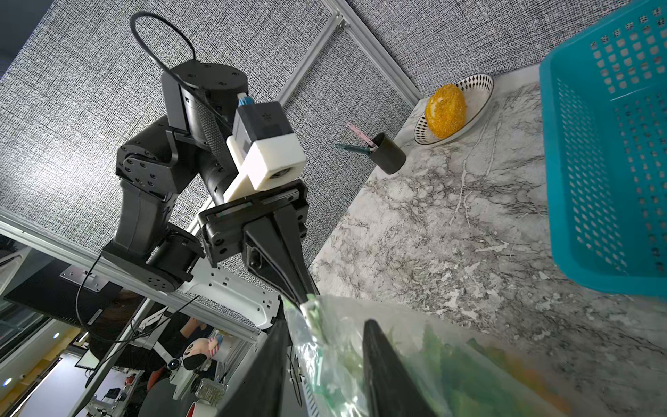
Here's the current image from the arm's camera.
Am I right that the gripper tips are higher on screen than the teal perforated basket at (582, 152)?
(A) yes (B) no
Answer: (B) no
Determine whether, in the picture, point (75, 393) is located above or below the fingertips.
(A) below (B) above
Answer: (A) below
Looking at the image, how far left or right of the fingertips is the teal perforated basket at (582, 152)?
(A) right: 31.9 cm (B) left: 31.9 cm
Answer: (A) right: 31.9 cm
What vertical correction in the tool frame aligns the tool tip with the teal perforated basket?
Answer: up: 1.0 cm
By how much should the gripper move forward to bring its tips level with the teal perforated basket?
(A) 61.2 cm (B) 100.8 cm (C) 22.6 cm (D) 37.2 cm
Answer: (C) 22.6 cm
